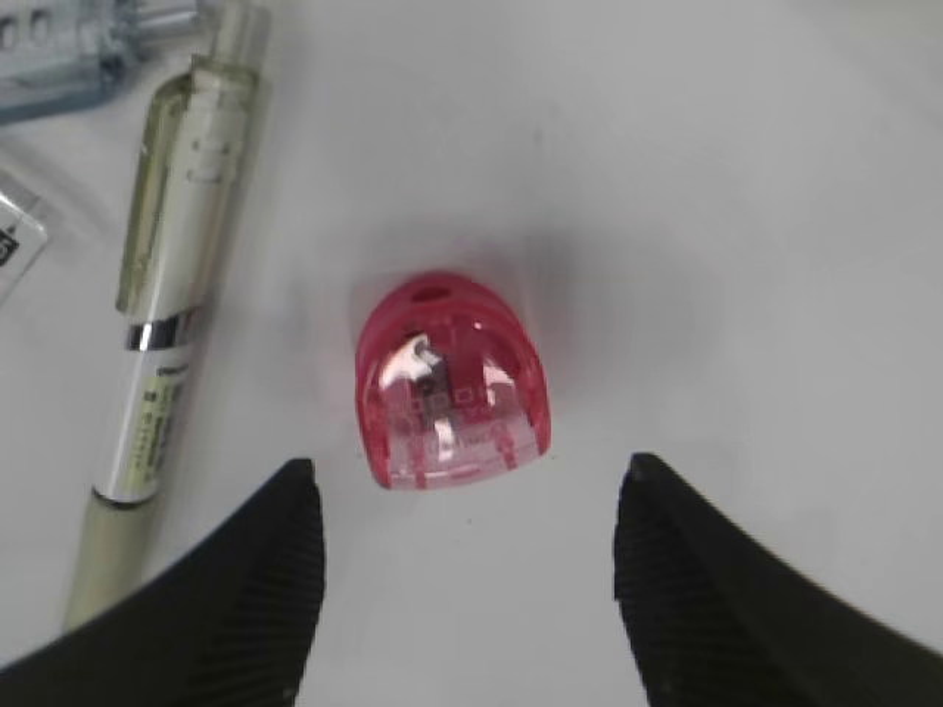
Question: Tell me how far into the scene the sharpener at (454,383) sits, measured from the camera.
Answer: approximately 13.5 cm

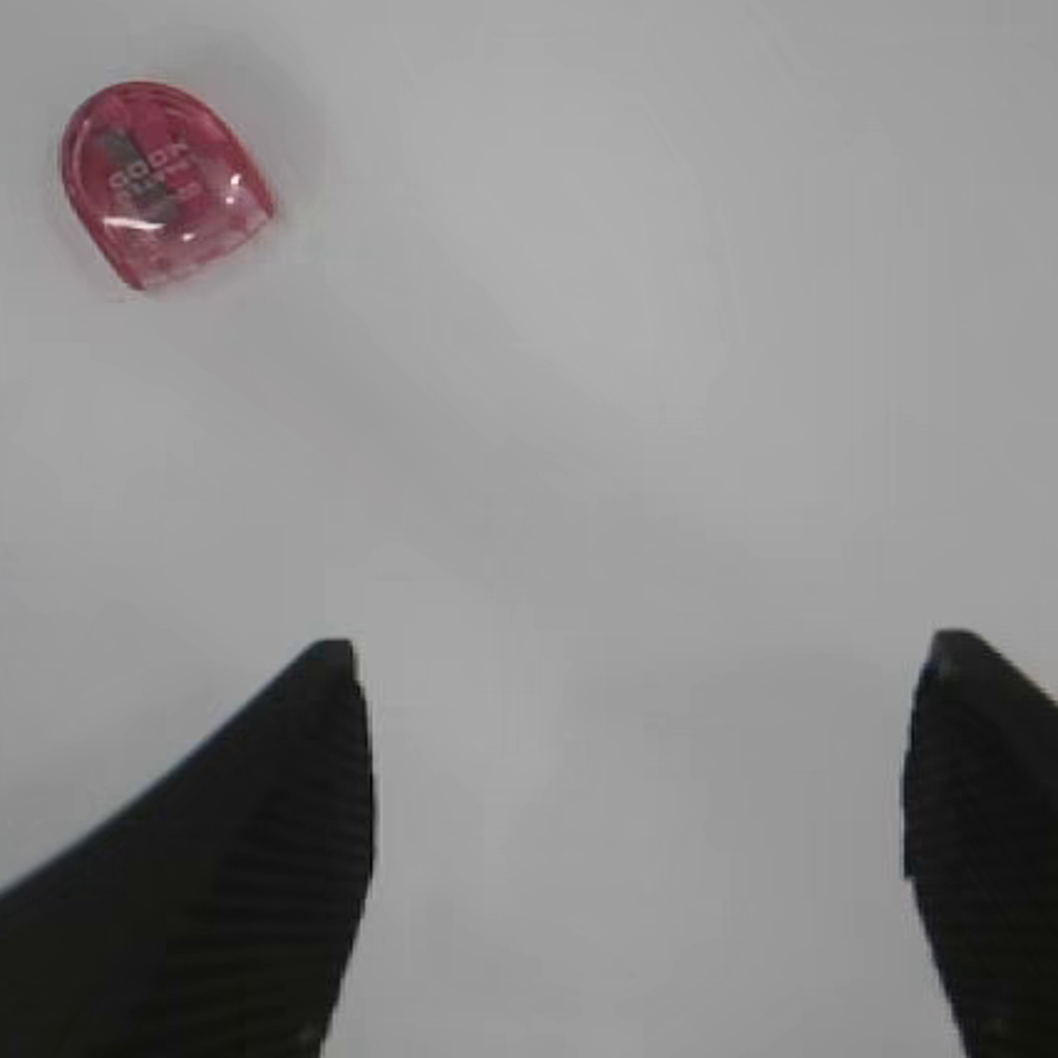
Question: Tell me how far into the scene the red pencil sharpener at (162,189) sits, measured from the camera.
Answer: approximately 26.5 cm

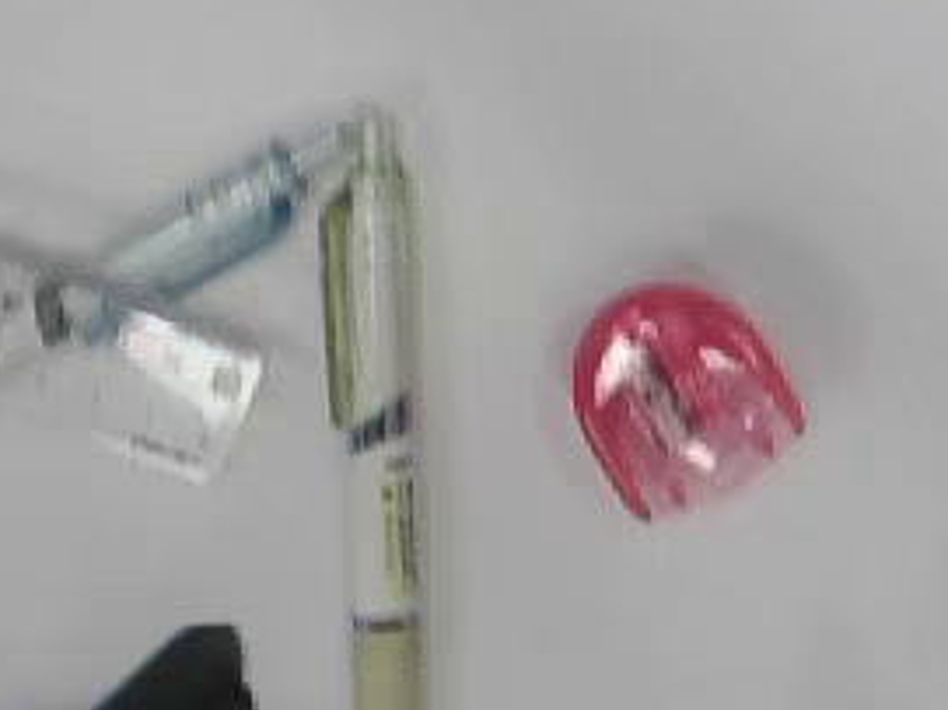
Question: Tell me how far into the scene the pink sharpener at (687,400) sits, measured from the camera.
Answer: approximately 30.5 cm

